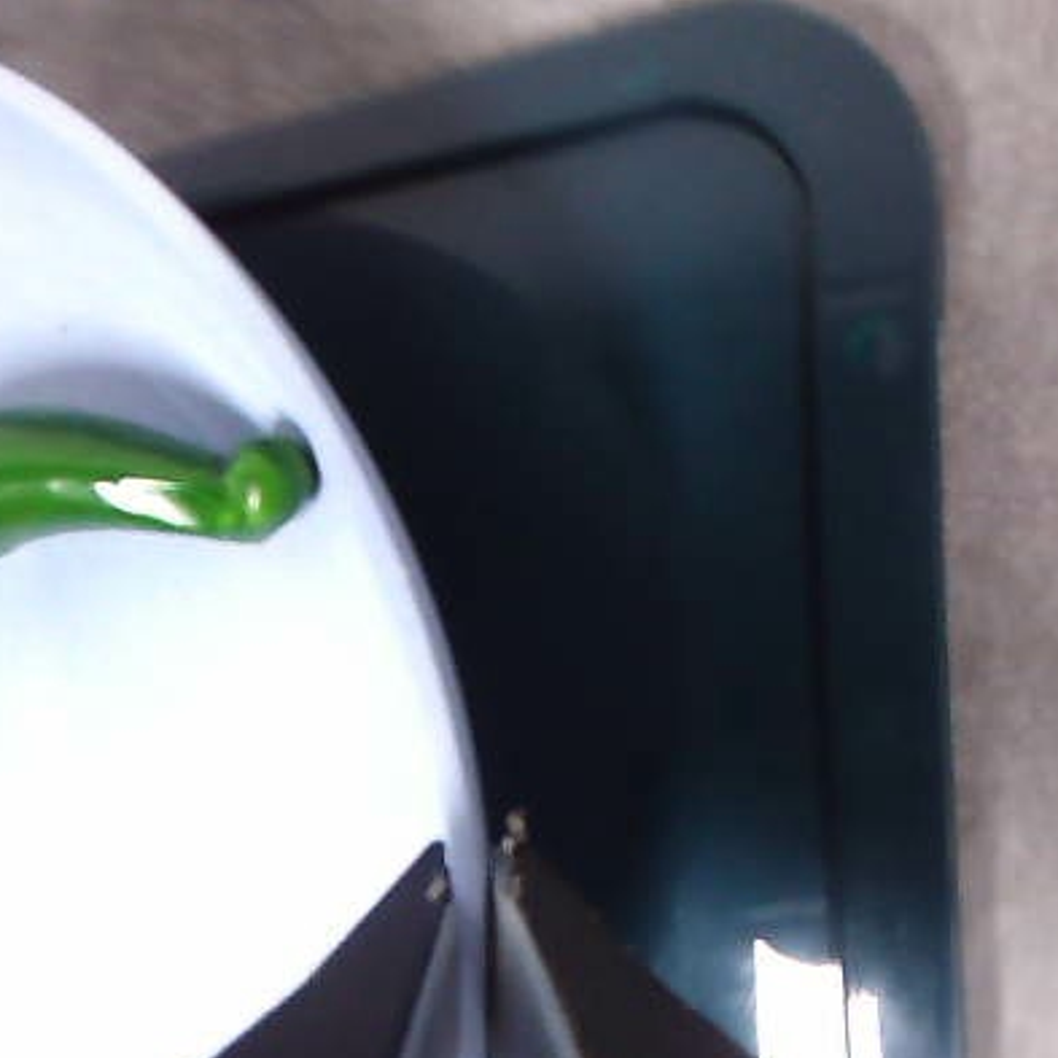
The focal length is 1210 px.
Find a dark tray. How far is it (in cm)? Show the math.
Location: (607, 281)
Edges: (498, 66), (954, 960)
Apparent size = sqrt((954 - 498)^2 + (960 - 66)^2) = 1004 px
Physical size ≈ 11.6 cm
Depth = focal length * physical size / apparent size = 1210 * 11.6 / 1004 = 14.0 cm
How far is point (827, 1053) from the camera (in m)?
0.14
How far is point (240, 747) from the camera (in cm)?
16.3
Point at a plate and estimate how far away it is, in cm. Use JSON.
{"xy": [146, 763], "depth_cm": 17.3}
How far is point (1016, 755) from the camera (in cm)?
13.3
